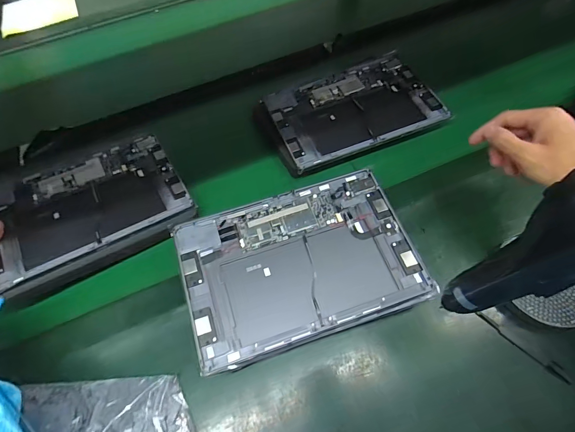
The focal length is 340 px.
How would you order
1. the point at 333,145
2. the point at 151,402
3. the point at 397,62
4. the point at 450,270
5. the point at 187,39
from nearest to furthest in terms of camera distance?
the point at 151,402 < the point at 450,270 < the point at 333,145 < the point at 397,62 < the point at 187,39

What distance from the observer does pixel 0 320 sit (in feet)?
1.278

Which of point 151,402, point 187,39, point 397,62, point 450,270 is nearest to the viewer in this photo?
point 151,402

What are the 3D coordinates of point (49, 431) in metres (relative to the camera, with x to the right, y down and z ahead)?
(-0.235, 0.212, 0.335)

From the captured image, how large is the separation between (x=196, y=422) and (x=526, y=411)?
357 mm

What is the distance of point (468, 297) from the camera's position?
27.1 centimetres

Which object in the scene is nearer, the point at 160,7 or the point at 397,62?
the point at 397,62

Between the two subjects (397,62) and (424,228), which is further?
(397,62)

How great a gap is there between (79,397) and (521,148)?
0.543m

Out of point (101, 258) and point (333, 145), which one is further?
point (333, 145)

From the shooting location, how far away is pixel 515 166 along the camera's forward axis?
38.8 centimetres

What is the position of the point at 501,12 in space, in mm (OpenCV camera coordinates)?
(502, -476, 795)

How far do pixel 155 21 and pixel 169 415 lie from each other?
750mm

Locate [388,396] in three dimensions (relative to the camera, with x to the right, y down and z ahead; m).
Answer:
(0.112, 0.198, 0.374)

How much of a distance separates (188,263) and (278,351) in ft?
0.453

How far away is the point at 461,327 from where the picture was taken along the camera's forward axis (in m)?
0.403

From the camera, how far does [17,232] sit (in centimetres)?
43.6

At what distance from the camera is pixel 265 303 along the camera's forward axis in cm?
36.6

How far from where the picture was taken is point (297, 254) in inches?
15.31

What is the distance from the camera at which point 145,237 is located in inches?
17.76

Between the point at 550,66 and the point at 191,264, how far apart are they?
71.2cm

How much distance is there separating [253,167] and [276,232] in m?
0.163

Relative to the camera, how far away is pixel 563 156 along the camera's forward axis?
345 millimetres
